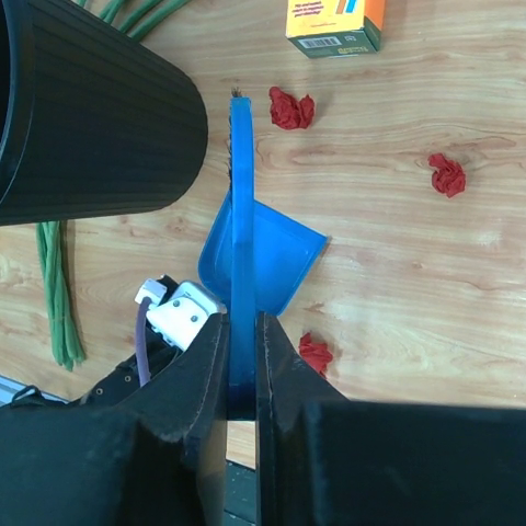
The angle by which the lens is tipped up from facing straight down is 26°.
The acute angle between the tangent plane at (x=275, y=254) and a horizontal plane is 3°.
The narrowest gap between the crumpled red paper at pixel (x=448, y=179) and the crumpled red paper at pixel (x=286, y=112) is 118 mm.
